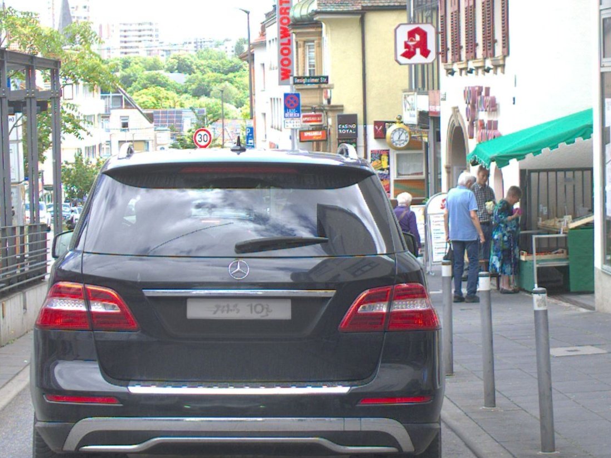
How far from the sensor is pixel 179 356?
8116 millimetres

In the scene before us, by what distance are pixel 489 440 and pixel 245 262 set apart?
4.10 meters

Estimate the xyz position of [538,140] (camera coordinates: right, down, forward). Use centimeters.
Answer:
(320, -121, 2647)

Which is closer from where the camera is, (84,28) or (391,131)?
(84,28)

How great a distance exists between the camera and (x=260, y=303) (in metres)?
8.11

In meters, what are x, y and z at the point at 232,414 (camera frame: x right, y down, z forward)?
(-0.31, 0.77, 7.99)

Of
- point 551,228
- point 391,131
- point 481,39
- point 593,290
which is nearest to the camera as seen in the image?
point 593,290

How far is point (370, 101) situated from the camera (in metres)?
64.3

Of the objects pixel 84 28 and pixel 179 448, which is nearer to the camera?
pixel 179 448

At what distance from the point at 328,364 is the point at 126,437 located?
91 cm

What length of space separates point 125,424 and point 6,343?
392 inches

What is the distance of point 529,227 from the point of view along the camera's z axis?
27.3 metres

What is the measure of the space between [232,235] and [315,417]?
2.77 feet

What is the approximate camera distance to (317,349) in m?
8.14

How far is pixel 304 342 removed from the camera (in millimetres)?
8254

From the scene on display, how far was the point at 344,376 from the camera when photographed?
26.7ft

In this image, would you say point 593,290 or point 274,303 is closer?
point 274,303

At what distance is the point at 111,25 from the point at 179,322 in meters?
24.5

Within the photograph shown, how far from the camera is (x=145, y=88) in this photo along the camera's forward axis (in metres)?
31.5

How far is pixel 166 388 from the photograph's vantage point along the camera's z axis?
818 centimetres

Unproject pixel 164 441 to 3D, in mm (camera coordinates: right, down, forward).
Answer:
(-591, 886, 8018)

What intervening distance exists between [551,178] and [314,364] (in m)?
20.9

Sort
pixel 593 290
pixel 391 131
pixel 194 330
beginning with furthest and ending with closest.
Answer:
pixel 391 131 > pixel 593 290 > pixel 194 330
